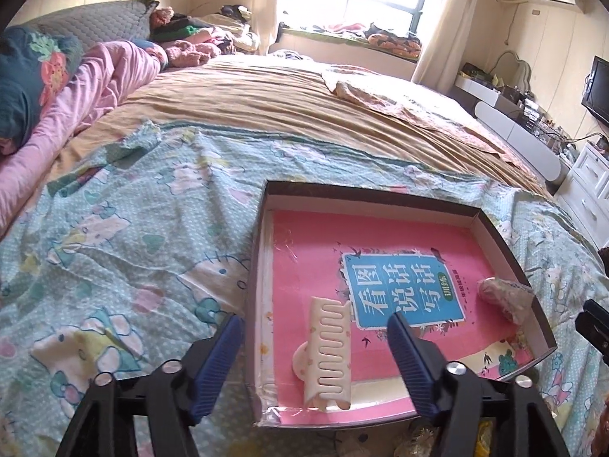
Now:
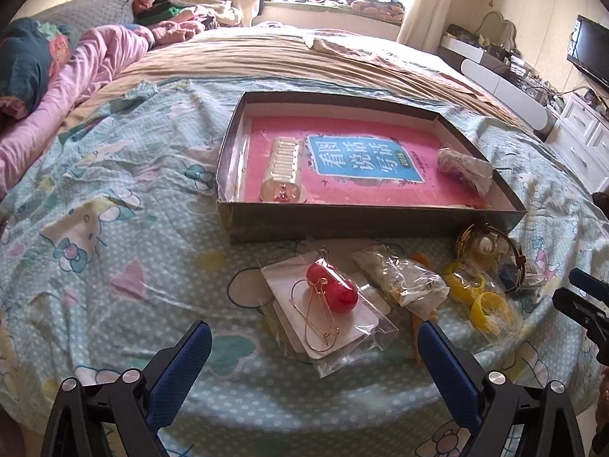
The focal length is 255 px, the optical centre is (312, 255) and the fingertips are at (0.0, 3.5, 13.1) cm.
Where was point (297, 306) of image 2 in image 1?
out of view
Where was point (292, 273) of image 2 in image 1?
out of view
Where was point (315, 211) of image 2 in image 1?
[365, 426]
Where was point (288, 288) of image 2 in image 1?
out of view
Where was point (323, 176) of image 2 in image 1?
[364, 331]
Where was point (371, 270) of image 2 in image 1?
out of view
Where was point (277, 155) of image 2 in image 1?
[321, 327]
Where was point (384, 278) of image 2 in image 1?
out of view
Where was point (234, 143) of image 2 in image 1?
[257, 277]
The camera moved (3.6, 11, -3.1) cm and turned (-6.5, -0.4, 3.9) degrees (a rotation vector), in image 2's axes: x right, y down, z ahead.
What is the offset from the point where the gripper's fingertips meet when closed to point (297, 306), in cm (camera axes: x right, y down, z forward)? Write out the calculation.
Match in image 1: out of view, so can't triangulate
Depth by eye ≈ 13.3 cm
Right of the camera = (x - centre x) * depth / focal length = (297 - 312) * 13.3 / 255 = -0.8 cm
Down from the camera = (y - centre y) * depth / focal length = (306 - 255) * 13.3 / 255 = 2.7 cm
From the fingertips = (right, down, depth) - fingertips = (-0.8, 2.7, 13.3) - (0.0, 3.5, 13.1) = (-0.8, -0.8, 0.2) cm
Would closing now pinch that exact spot? yes
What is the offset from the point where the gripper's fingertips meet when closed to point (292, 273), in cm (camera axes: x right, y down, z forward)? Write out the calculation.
Match in image 1: out of view, so can't triangulate
Depth by eye ≈ 14.9 cm
Right of the camera = (x - centre x) * depth / focal length = (292 - 312) * 14.9 / 255 = -1.2 cm
Down from the camera = (y - centre y) * depth / focal length = (273 - 255) * 14.9 / 255 = 1.1 cm
From the fingertips = (right, down, depth) - fingertips = (-1.2, 1.1, 14.9) - (0.0, 3.5, 13.1) = (-1.2, -2.4, 1.8) cm
Would closing now pinch that exact spot? no
